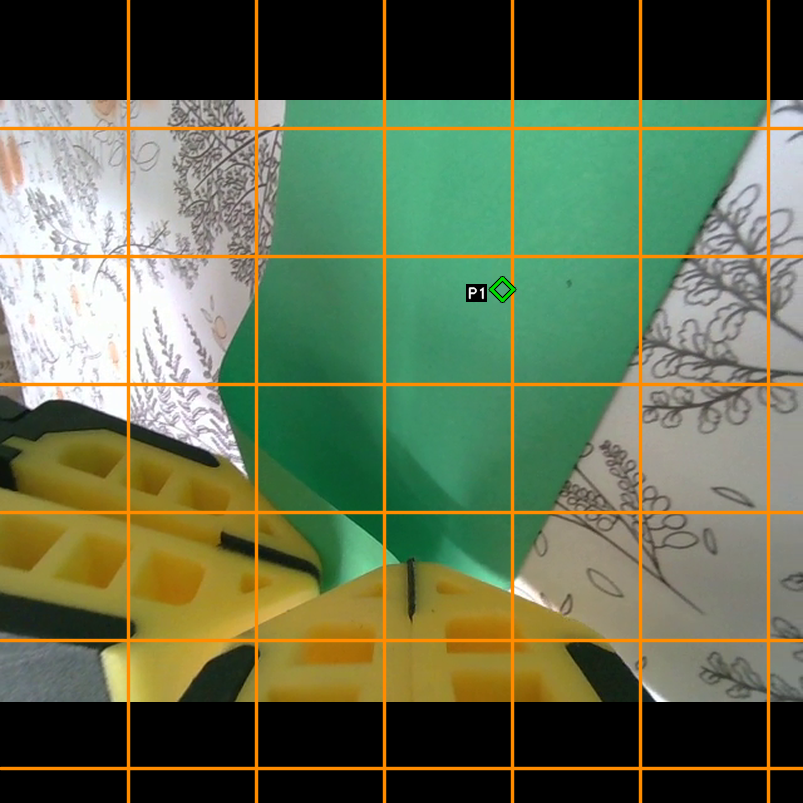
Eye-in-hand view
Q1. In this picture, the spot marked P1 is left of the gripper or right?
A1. Right.

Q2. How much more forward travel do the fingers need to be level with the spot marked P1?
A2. About 15 millimeters, forward only.

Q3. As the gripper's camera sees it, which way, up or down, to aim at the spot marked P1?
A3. It's up.

